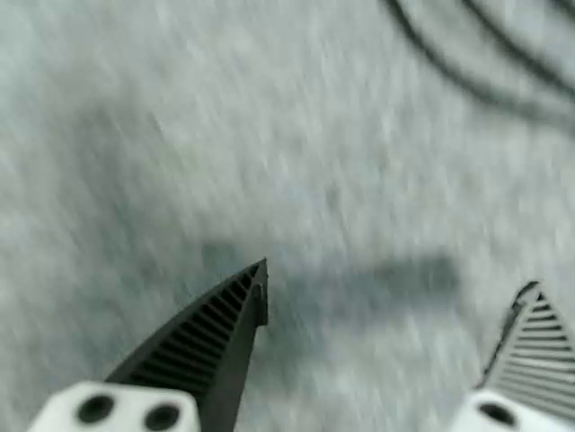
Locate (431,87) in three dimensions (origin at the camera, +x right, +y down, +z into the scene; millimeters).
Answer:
(50, -44, 140)

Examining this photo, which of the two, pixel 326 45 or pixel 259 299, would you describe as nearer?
pixel 259 299

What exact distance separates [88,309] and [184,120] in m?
0.08

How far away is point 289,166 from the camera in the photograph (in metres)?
0.14

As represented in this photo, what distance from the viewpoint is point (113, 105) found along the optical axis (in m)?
0.16

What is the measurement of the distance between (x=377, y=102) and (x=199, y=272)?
0.287ft

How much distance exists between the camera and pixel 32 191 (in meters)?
0.16

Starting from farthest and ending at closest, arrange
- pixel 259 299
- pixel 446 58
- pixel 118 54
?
pixel 118 54 > pixel 446 58 > pixel 259 299

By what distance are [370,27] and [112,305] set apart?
0.14m

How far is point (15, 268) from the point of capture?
15.9 cm

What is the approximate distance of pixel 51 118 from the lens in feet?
0.54

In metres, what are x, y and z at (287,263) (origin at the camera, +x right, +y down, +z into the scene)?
(0.000, 0.016, 0.141)

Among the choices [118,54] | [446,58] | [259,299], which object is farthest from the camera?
[118,54]

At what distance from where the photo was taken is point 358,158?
0.14m

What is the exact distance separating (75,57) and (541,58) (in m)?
0.17

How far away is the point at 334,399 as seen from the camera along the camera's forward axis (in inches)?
5.21

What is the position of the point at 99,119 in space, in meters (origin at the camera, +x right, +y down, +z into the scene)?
(-0.074, -0.038, 0.161)

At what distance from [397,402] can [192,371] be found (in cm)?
7.4

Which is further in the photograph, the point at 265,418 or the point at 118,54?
the point at 118,54

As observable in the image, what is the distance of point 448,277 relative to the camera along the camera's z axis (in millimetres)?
132

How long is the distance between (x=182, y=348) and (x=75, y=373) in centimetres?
8.3

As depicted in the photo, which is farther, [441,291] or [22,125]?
[22,125]

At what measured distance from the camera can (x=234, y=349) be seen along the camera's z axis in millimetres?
98
